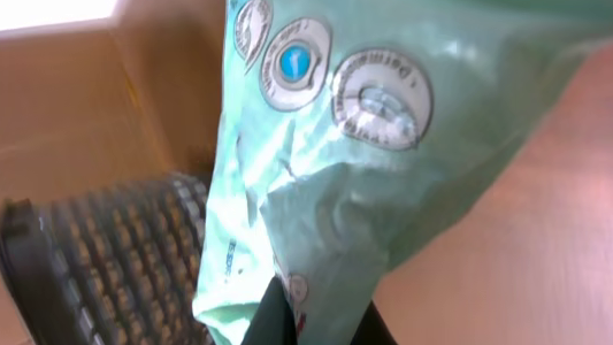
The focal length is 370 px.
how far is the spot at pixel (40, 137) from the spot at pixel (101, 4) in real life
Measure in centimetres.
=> ~30.5 cm.
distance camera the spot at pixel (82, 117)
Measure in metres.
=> ~0.815 m.
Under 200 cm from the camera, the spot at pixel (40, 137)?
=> Yep.
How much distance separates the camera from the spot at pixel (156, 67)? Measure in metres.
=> ~0.663 m.
